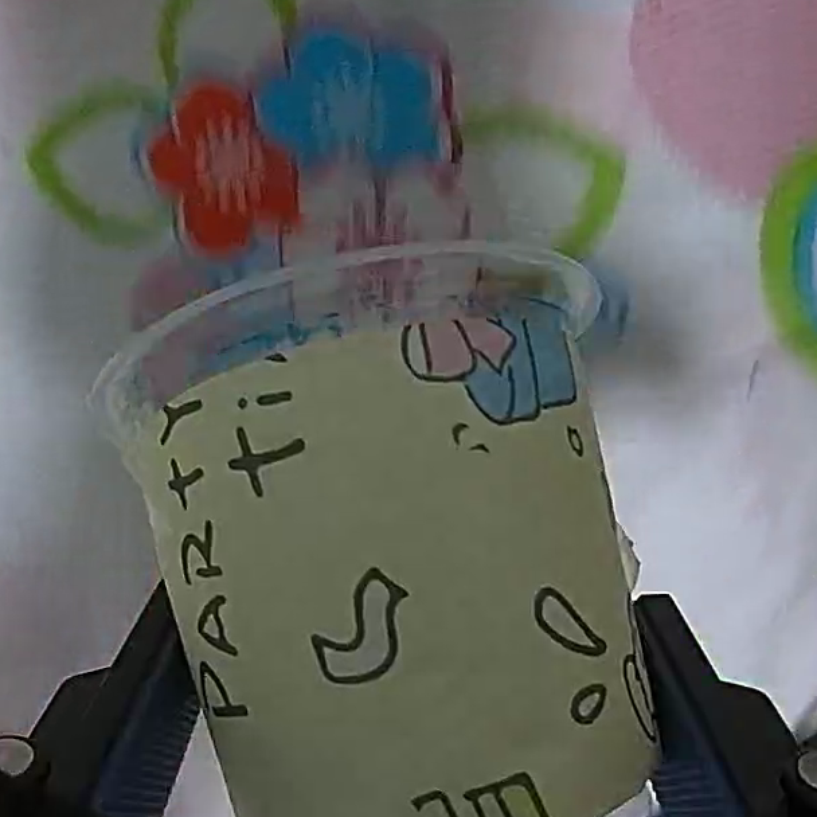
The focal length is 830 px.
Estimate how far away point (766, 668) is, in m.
0.179
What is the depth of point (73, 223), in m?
0.179
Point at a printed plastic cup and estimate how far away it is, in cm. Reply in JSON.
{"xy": [359, 448], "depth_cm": 8.5}
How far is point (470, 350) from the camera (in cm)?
9.3
